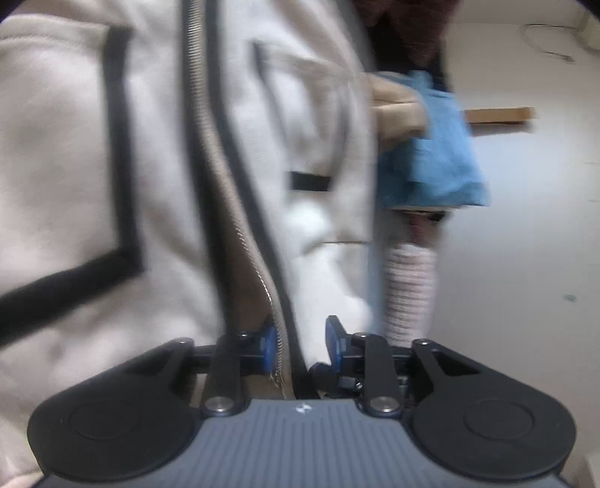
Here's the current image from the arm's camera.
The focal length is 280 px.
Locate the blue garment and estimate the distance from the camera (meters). (438,165), 0.464 metres
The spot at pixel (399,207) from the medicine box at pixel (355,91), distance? not visible
